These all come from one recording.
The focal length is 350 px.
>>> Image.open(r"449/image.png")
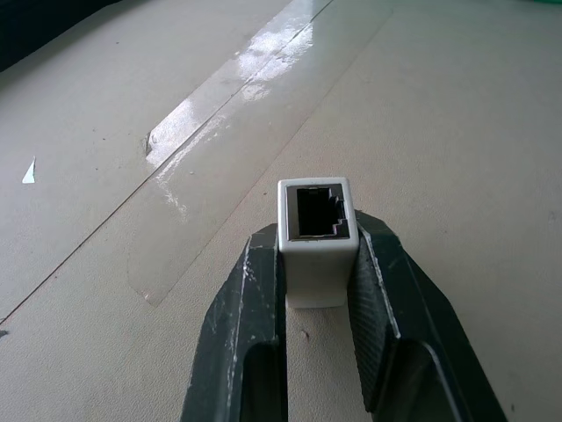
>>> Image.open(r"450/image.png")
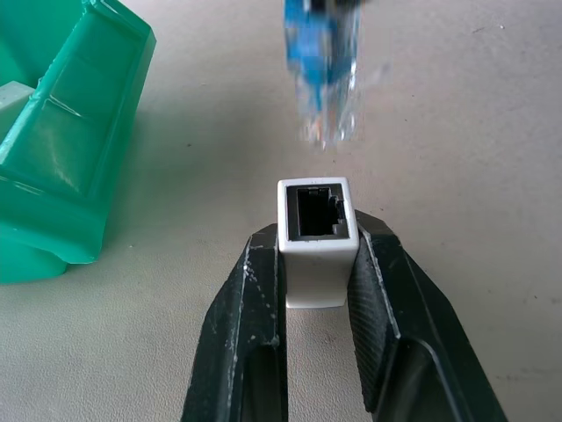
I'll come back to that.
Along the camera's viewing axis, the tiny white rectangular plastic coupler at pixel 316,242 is 7.7 centimeters out.
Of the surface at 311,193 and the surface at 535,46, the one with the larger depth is the surface at 535,46.
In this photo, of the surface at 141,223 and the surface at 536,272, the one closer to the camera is the surface at 536,272.
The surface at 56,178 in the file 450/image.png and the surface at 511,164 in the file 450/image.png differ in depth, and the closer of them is the surface at 56,178 in the file 450/image.png.
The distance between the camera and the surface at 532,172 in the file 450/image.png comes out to 12.5 centimeters.
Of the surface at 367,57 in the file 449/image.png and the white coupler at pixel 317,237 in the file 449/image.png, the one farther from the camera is the surface at 367,57 in the file 449/image.png.
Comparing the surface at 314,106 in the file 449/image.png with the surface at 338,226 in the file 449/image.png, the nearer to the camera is the surface at 338,226 in the file 449/image.png.
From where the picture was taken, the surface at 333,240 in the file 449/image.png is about 7.9 centimeters away.
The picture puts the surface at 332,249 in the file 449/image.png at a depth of 7.8 centimeters.
